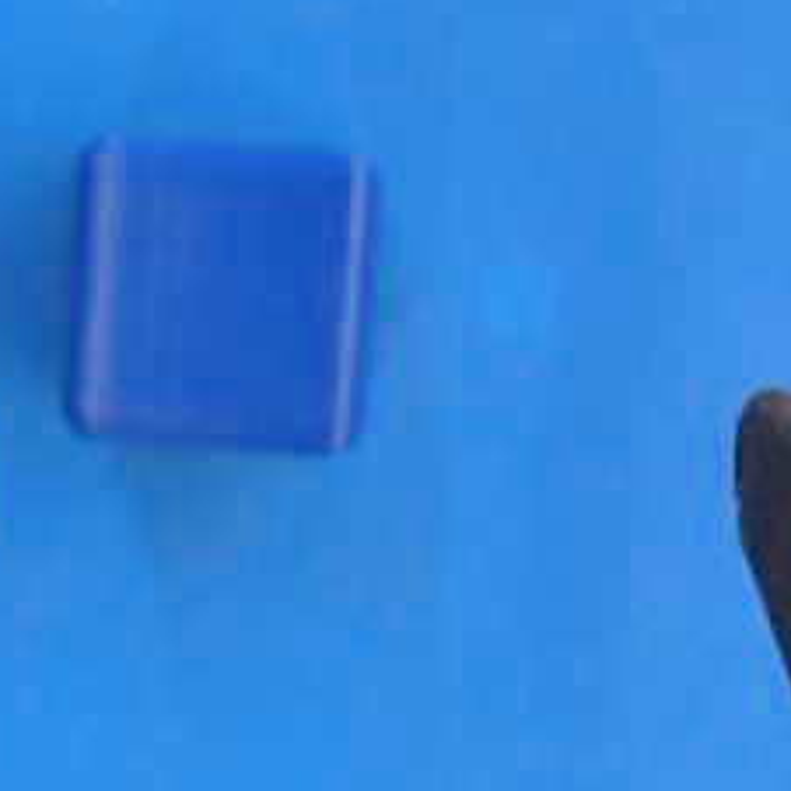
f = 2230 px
the blue block width across (cm): 4.0
camera depth of the blue block (cm): 29.8
